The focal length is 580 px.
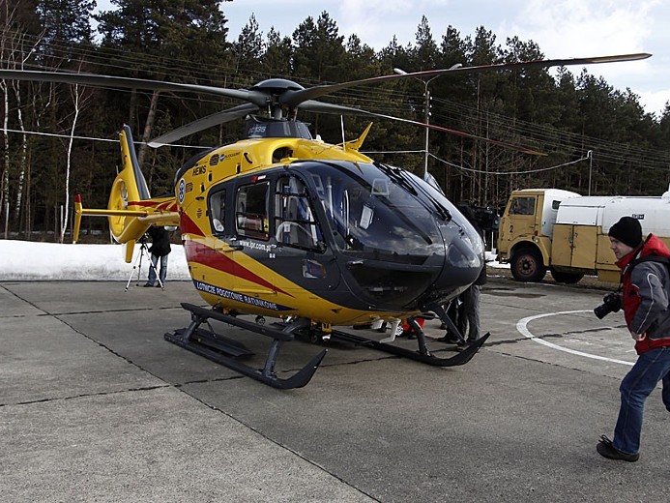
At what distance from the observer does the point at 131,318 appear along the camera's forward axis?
964 cm

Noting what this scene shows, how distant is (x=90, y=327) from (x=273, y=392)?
14.4 ft

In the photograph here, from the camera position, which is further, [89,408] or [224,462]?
[89,408]

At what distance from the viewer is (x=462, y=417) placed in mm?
4996

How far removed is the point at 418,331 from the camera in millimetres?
6878

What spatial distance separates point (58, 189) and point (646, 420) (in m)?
29.0

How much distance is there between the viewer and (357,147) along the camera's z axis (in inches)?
289

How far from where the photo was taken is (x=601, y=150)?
49681mm

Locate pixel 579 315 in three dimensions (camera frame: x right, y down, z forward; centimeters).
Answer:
(474, 124, 1118)

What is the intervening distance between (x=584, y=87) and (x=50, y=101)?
4582 centimetres

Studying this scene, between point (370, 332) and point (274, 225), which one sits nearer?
point (274, 225)

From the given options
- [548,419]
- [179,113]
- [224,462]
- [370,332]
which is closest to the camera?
[224,462]

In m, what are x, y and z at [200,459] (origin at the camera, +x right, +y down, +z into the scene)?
(-0.90, 1.40, 3.95)

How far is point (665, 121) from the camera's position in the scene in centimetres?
6042

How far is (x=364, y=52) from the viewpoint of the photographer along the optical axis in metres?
35.3

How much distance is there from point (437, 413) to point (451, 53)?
1585 inches

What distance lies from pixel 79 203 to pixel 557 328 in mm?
8475

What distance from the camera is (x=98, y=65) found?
2921cm

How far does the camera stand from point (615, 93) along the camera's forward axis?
5859cm

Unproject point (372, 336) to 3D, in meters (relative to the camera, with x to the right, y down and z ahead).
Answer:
(0.57, 1.26, 8.70)

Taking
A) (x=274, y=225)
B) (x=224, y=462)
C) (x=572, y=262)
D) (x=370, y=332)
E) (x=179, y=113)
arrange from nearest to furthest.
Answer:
(x=224, y=462) → (x=274, y=225) → (x=370, y=332) → (x=572, y=262) → (x=179, y=113)

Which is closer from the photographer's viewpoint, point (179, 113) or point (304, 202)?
point (304, 202)

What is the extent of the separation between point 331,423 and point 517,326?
19.5 ft
